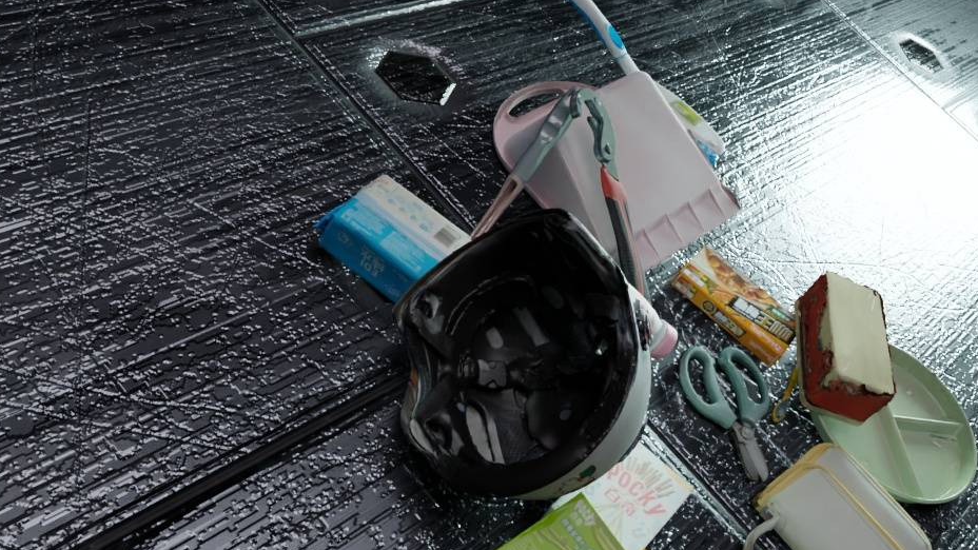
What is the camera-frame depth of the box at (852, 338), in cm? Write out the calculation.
Edge pixels: (841, 276), (849, 420)
Physical span parallel to the image plane ≈ 16.3 cm
Span in the image = √((849 - 841)² + (420 - 276)²) = 144 px
Focal length ≈ 970 px
Distance = focal length · physical span / span in the image = 970 · 16.3 / 144 = 109.8 cm
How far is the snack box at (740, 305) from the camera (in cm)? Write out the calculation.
Edge pixels: (686, 263), (787, 349)
Physical span parallel to the image plane ≈ 15.6 cm
Span in the image = √((787 - 686)² + (349 - 263)²) = 133 px
Distance = focal length · physical span / span in the image = 970 · 15.6 / 133 = 113.8 cm
